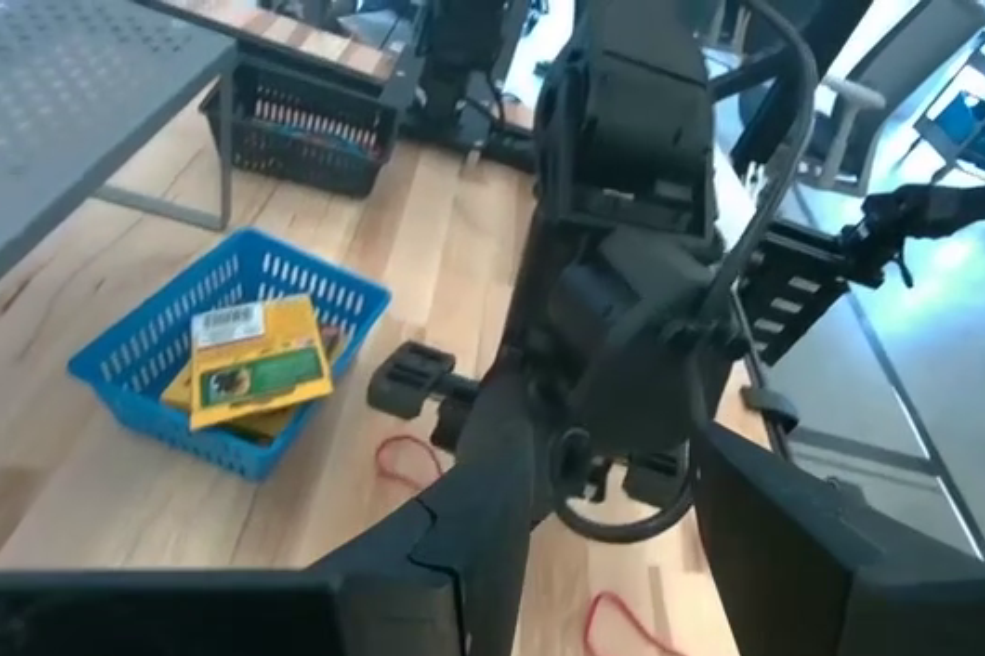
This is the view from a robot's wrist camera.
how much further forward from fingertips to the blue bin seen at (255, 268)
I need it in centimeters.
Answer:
31.3 cm in the pointing direction.
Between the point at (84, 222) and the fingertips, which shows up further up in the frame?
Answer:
In the frame, the point at (84, 222) appears further up.
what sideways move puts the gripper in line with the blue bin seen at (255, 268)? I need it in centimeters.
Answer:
About 22.6 cm left.
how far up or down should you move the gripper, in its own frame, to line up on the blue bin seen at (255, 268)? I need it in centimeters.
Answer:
Shift 4.0 cm down.
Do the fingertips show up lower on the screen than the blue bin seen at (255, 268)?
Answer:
Yes.
